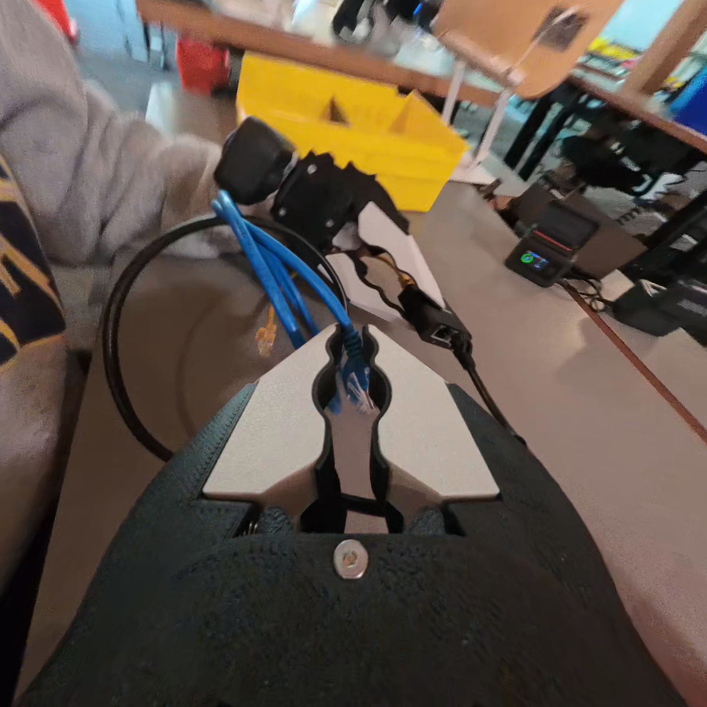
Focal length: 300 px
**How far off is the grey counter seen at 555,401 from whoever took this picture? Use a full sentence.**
Looking through the camera, the grey counter seen at 555,401 is about 31.3 cm away.

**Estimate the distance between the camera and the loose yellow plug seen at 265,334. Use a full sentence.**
From the viewpoint of this photo, the loose yellow plug seen at 265,334 is 26.3 cm away.

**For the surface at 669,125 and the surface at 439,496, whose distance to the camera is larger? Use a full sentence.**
Seen from the camera, of the surface at 669,125 and the surface at 439,496 the further one is the surface at 669,125.

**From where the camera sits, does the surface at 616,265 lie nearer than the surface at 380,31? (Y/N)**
Y

